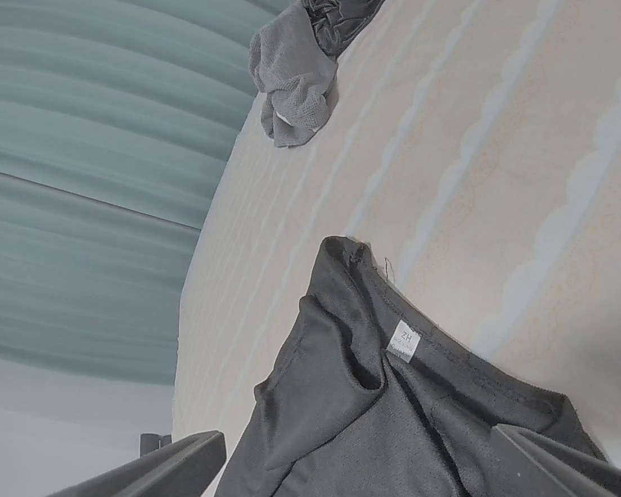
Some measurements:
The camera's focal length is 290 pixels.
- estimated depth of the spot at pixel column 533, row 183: 11.6 cm
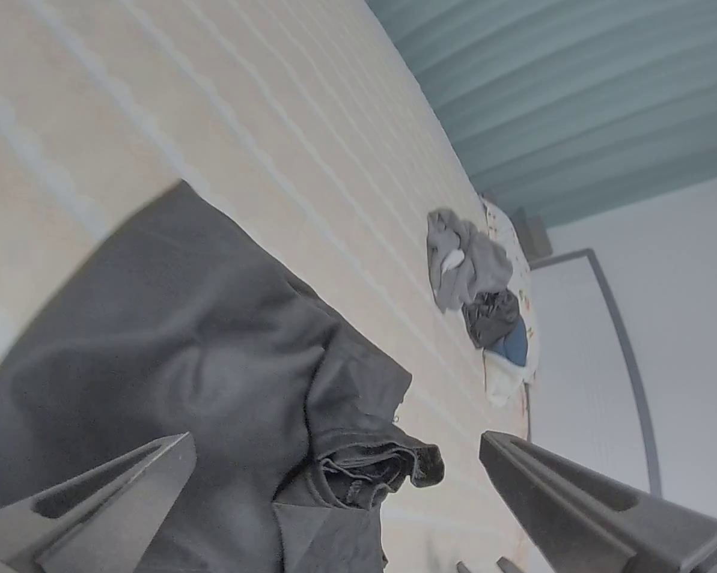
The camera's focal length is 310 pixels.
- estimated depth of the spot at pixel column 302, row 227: 27.9 cm
